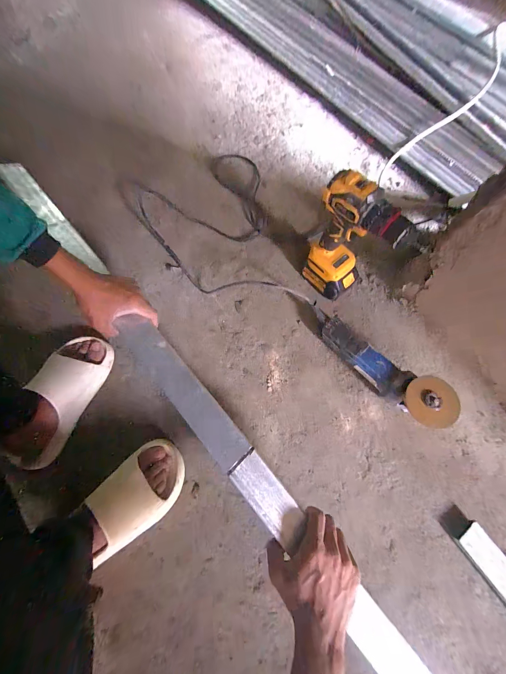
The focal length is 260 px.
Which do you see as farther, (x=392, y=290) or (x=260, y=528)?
(x=392, y=290)

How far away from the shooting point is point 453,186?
625mm

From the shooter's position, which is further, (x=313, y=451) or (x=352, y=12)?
(x=352, y=12)

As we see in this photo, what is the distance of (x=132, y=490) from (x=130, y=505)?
0.021 meters

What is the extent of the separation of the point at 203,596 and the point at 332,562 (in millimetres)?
285

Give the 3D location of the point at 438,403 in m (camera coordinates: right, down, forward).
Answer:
(0.313, 0.112, 0.436)

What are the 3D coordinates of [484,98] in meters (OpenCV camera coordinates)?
(0.523, -0.538, 0.583)

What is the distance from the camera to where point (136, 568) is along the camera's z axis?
1.460 feet

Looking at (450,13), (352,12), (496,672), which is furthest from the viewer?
(352,12)

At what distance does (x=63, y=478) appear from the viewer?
42.1 centimetres

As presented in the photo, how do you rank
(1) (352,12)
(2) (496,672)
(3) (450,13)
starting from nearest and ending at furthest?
(2) (496,672) → (3) (450,13) → (1) (352,12)

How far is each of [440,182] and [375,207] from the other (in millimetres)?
428

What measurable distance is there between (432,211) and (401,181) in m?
0.121

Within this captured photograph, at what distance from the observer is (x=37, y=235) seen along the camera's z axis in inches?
13.14

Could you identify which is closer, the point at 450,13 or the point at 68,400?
the point at 68,400

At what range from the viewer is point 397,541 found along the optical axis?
45.5cm

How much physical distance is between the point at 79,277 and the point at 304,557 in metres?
0.473

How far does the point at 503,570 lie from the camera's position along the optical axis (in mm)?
426

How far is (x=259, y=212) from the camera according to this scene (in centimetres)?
69.0

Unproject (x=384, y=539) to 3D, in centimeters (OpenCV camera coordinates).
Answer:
(23.3, 35.9, 45.7)

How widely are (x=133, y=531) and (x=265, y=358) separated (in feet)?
1.246

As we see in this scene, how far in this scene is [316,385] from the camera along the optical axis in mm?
542

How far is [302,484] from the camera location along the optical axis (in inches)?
19.01
